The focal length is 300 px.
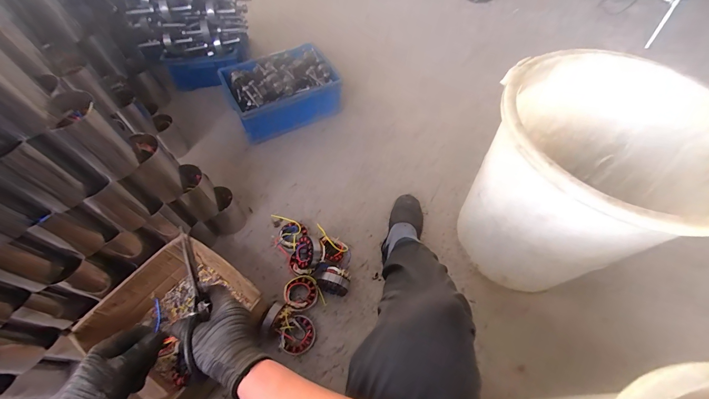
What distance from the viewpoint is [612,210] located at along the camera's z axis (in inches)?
16.95

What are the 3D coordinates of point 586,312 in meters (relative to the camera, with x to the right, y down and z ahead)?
(0.613, 0.301, 0.796)

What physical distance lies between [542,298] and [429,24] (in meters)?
1.371

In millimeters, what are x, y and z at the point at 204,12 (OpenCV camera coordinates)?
(-510, -636, 1023)

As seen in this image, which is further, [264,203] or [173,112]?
[173,112]

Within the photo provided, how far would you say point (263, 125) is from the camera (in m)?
1.101

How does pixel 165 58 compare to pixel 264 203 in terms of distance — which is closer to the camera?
pixel 264 203

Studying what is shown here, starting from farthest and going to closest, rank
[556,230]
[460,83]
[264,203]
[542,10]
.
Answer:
[542,10]
[460,83]
[264,203]
[556,230]

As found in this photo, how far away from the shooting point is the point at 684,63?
135.1cm

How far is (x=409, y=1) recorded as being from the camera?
1655 mm

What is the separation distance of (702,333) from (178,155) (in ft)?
5.387

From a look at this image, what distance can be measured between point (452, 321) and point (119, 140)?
2.262 feet

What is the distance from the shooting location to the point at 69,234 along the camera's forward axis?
0.568 meters

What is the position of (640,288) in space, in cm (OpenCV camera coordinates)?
(75.9, 23.7, 79.8)

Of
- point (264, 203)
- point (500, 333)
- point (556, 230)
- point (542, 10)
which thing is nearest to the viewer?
point (556, 230)

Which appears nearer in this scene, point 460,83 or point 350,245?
point 350,245

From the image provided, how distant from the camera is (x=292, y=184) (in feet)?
3.329

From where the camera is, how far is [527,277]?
71.5 centimetres

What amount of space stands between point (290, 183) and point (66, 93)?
0.588 m

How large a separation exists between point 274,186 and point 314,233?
23.9cm

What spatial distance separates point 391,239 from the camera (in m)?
0.833

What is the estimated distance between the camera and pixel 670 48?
4.621 feet

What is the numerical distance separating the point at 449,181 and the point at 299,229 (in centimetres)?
54.2
